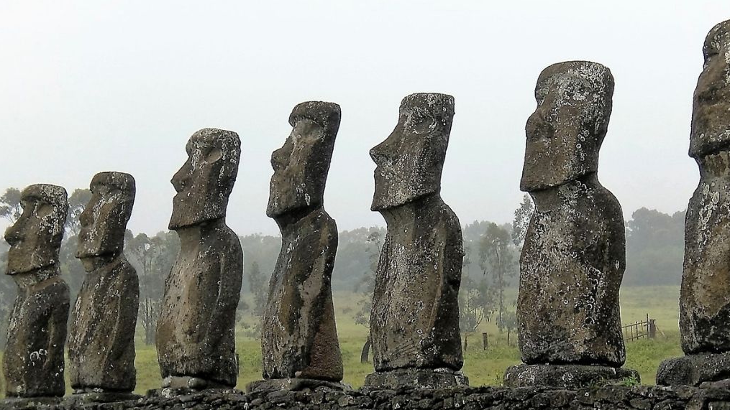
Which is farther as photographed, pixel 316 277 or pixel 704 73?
pixel 316 277

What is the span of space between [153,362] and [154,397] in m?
20.6

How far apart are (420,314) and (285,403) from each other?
6.63 feet

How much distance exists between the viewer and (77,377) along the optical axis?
56.2 feet

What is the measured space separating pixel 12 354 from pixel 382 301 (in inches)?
281

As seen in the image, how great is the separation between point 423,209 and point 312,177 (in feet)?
6.36

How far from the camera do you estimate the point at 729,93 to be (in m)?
11.4

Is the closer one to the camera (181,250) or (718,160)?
(718,160)

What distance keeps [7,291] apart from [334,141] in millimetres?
53615

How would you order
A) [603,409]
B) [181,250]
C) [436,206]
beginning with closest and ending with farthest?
[603,409] < [436,206] < [181,250]

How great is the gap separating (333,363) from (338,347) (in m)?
0.27

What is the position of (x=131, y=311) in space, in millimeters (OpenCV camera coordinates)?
(-3571, 1632, 17128)

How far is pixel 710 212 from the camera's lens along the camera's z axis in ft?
36.9

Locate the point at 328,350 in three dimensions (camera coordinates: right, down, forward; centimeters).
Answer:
(-48, 191, 1450)

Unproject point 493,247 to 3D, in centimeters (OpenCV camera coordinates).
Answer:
(692, 229, 5980)

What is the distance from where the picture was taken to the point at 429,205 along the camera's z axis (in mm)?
13841

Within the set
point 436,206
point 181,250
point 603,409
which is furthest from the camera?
point 181,250

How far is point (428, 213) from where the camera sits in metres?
13.8

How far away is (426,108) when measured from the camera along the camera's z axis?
1418 cm

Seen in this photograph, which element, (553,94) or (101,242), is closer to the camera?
(553,94)

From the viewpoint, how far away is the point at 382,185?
46.4 feet

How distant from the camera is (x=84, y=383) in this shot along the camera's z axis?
16908 mm

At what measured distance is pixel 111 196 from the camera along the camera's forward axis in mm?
17745
